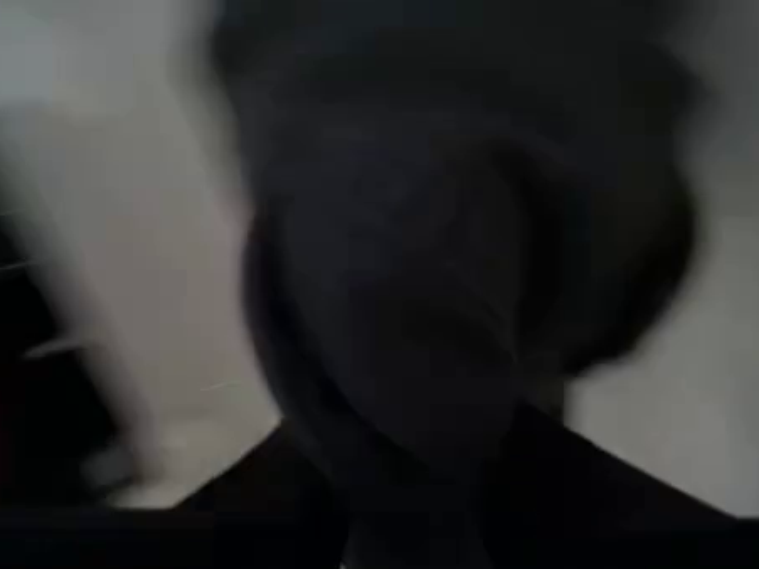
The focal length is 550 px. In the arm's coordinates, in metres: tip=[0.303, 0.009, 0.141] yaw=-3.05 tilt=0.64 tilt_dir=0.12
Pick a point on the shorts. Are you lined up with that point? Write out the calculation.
Shorts: at (440, 389)
Going straight down, the gripper lands at: (593, 246)
Error right in the image ≈ 0.020 m (measured parallel to the ground, though from here the point appears left of the landing spot)
Error up in the image ≈ 0.021 m (measured parallel to the ground, though from here the point appears below the landing spot)
Image right, in the arm's axes = (cos(yaw), sin(yaw)) = (cos(-3.05), sin(-3.05)) = (-0.996, -0.091)
Image up, in the arm's axes = (-sin(yaw), cos(yaw)) = (0.091, -0.996)
Move = error right · image right + error up · image up = 0.020 · (-0.996, -0.091) + 0.021 · (0.091, -0.996) = (-0.018, -0.023) m
New position = tip + move = (0.303, 0.009) + (-0.018, -0.023) = (0.285, -0.014) m
Distance to move = √((-0.018)² + (-0.023)²) = 0.029 m
Lined up (within 0.02 m)? 0.029 ≥ 0.02, so no
